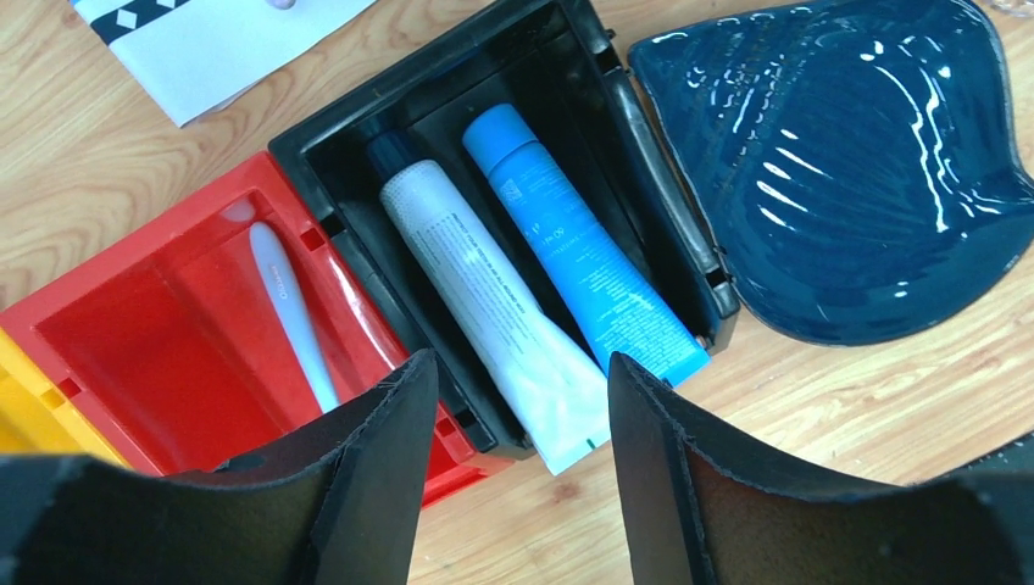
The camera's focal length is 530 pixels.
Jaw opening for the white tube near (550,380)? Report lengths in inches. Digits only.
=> 1.4
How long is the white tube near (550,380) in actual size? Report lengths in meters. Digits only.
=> 0.152
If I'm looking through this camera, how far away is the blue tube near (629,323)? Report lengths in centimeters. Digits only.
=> 23.6
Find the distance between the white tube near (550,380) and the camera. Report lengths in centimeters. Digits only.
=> 23.8
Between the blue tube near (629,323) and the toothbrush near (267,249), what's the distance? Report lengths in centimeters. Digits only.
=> 17.5
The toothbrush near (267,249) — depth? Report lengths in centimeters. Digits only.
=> 25.3
